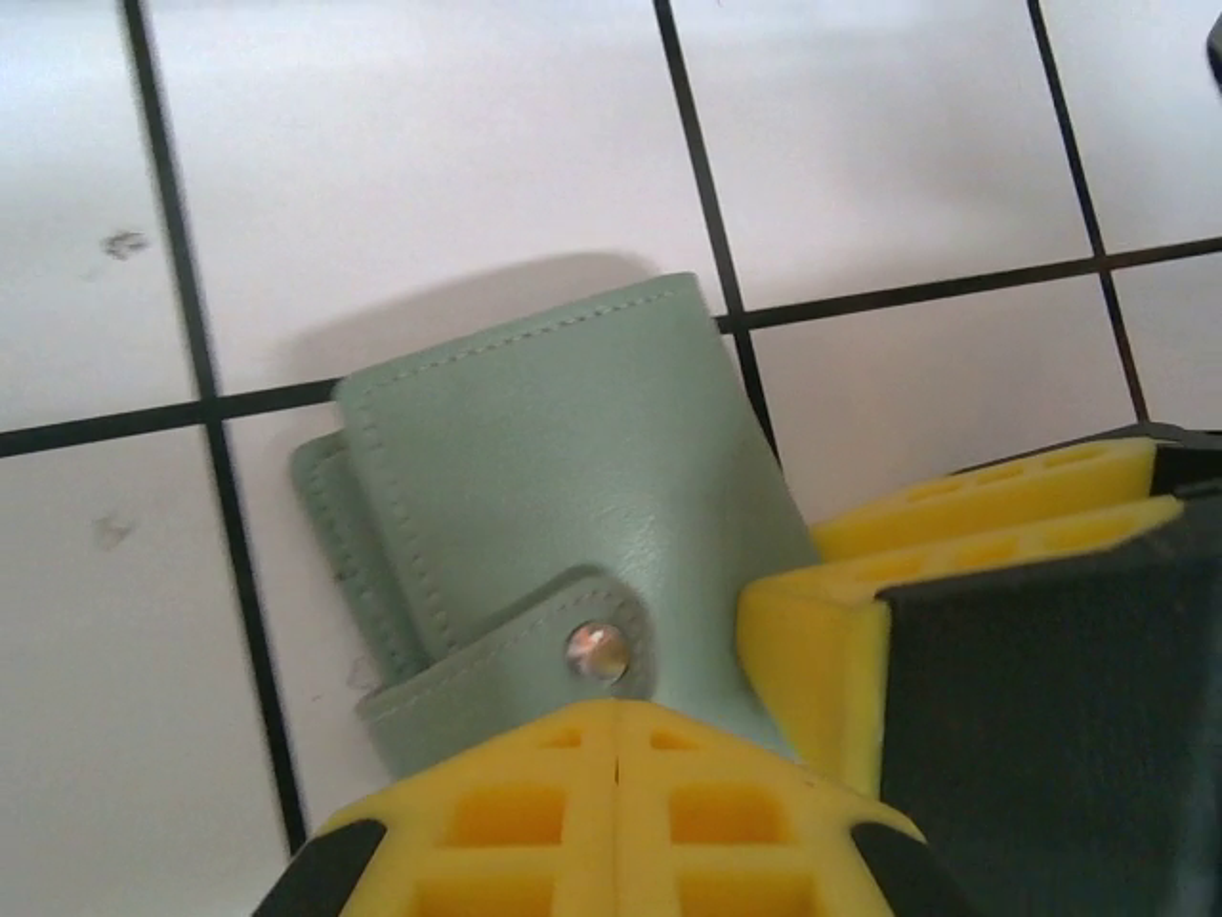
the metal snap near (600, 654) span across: 0.011 meters.
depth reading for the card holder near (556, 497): 0.126 meters.
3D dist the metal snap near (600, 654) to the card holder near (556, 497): 0.026 meters.
